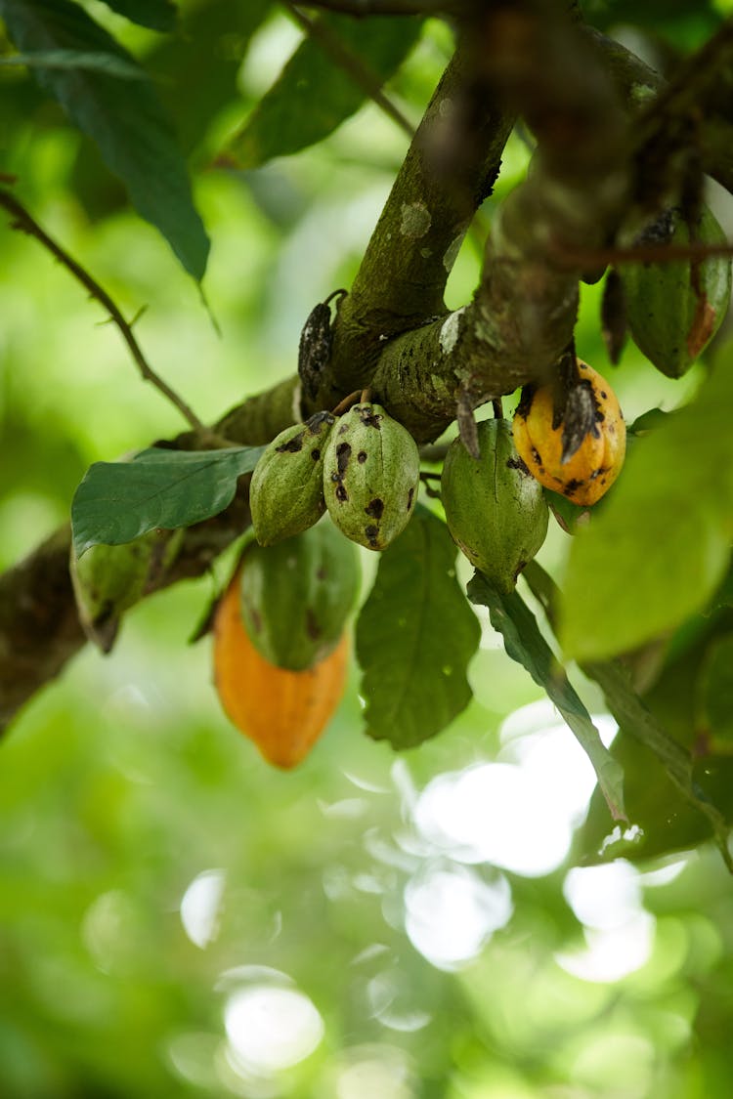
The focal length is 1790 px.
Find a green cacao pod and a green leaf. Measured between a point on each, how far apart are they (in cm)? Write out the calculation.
Green cacao pod: at (494, 506), depth ≈ 113.2 cm
Green leaf: at (549, 680), depth ≈ 117.2 cm
Offset across the image ≈ 12.0 cm
Depth offset = 117.2 − 113.2 = 4.0 cm
Straight-line distance = √(offset across the image² + depth offset²) = √(12.0² + 4.0²) = 12.6 cm
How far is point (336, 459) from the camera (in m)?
1.115
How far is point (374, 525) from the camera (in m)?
1.109
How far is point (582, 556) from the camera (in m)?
0.884
